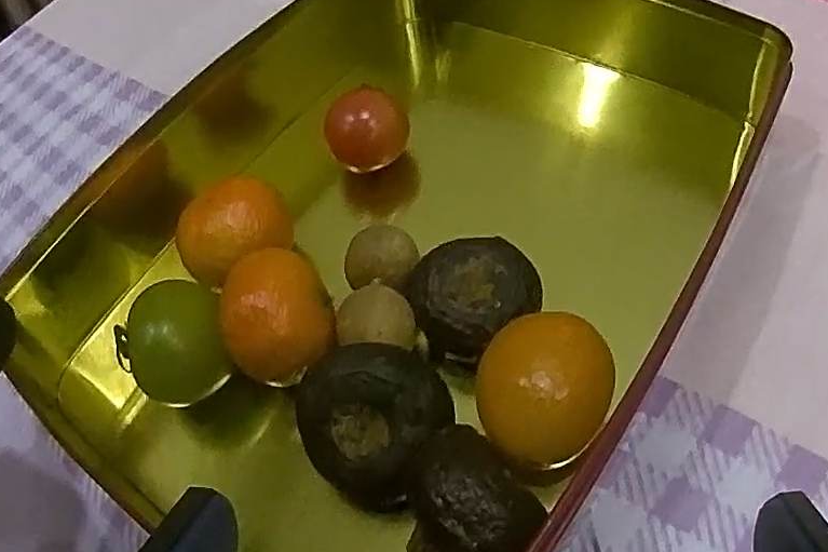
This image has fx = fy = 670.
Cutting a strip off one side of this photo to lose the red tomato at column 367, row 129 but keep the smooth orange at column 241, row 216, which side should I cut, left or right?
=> right
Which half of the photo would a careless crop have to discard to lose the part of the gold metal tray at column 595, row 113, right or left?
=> right
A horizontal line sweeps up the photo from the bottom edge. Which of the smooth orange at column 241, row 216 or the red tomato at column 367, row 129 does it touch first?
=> the smooth orange
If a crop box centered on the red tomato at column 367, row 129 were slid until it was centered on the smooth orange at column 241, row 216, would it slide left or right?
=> left
